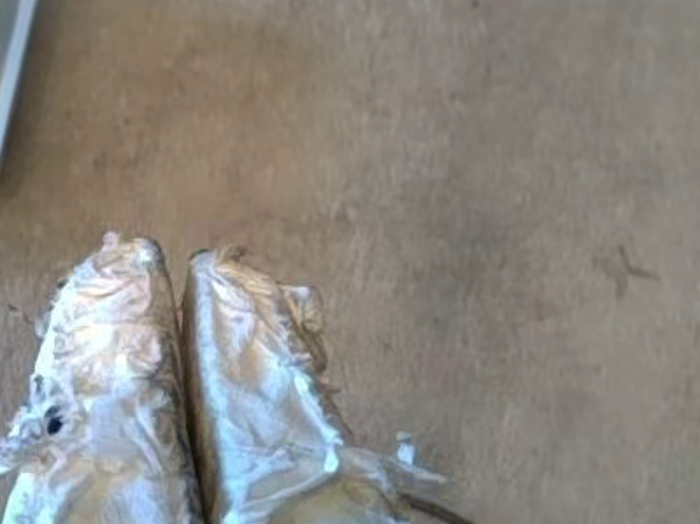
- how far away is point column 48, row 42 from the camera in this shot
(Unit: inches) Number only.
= 27.5
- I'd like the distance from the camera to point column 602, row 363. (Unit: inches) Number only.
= 28.1
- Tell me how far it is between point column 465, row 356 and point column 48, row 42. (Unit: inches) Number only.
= 12.6
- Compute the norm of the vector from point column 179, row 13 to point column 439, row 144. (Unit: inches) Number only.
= 7.1
